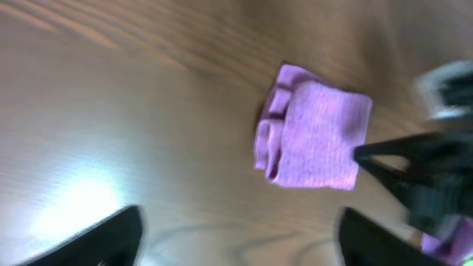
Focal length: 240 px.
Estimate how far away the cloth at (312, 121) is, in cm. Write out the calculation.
Actual span ≈ 15.1 cm
Opposite edges: (298, 187), (322, 80)
Span in the image = √((322 - 298)² + (187 - 80)²) = 110 px
Distance from the camera = focal length · actual span / span in the image = 240 · 15.1 / 110 = 32.9 cm
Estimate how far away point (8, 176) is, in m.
0.239
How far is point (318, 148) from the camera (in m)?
0.322
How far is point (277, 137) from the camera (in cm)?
30.4
